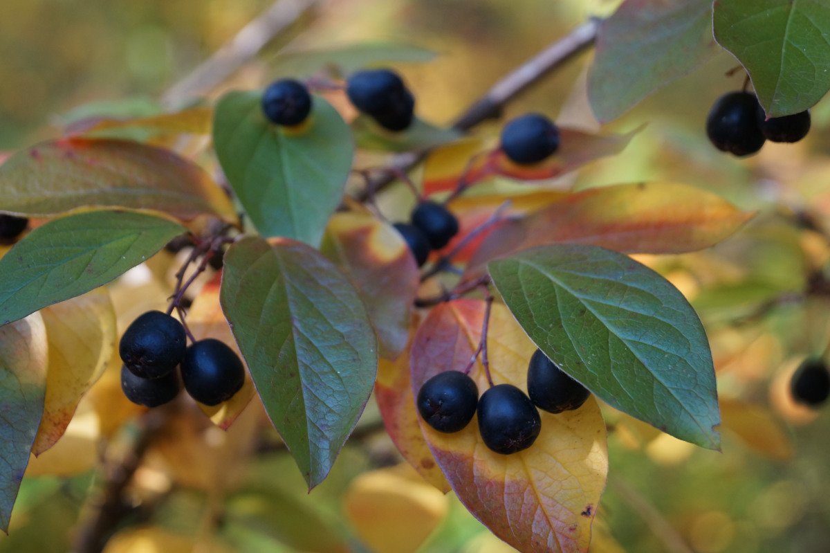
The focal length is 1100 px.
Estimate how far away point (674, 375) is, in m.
0.137
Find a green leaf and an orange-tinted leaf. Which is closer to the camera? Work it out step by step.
Green leaf: at (300, 344), depth ≈ 14.5 cm
Orange-tinted leaf: at (624, 223), depth ≈ 17.6 cm
Depths: 14.5 < 17.6
Answer: green leaf
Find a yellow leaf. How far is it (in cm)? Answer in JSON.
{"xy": [404, 418], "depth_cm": 16.0}
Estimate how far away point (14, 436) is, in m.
0.141
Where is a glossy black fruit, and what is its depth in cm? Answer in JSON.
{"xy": [507, 419], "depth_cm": 14.5}
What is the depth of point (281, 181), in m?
0.177
